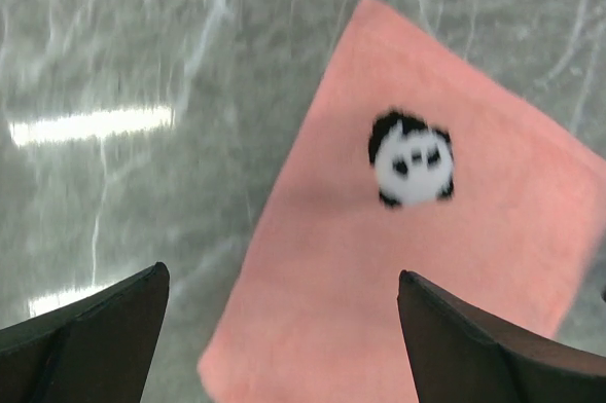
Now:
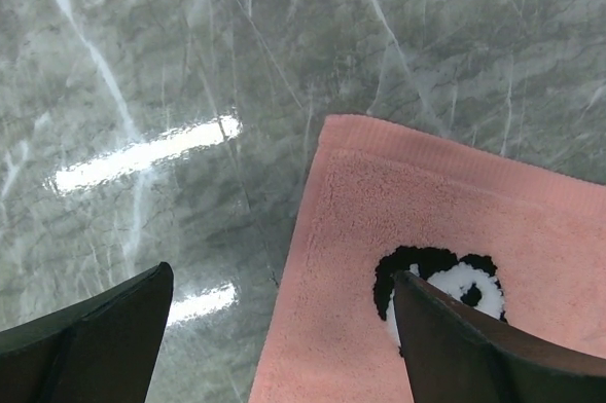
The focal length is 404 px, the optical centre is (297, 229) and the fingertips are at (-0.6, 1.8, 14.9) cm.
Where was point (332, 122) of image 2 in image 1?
[363, 4]
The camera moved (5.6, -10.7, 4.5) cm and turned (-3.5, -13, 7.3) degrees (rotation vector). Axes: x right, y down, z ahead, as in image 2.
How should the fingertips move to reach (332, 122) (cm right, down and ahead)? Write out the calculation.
Same point in image 1: (363, 4)
Lens distortion: small
With the camera's turn undone = (363, 4) rotated by (3.5, 13, -7.3) degrees = (432, -58)
Disparity in y = -58 - 122 = -180 px
Pixels from centre = -58 - 229 = -287 px
Depth = (focal length * move down - pixels from centre * move ahead) / disparity = (404 * (-10.7) - (-287) * 4.5) / (-180) = (-4322.8 - (-1291.5)) / (-180) = -3031.3 / (-180) = 16.8 cm
Right of the camera = (x - centre x) * depth / focal length = (332 - 297) * 16.8 / 404 = 1.5 cm
Down from the camera = (y - centre y) * depth / focal length = (122 - 229) * 16.8 / 404 = -4.4 cm
Offset = (right, down, depth) - fingertips = (1.5, -4.4, 16.8) - (-0.6, 1.8, 14.9) = (2.1, -6.2, 1.9) cm
Would closing now pinch that exact spot? no
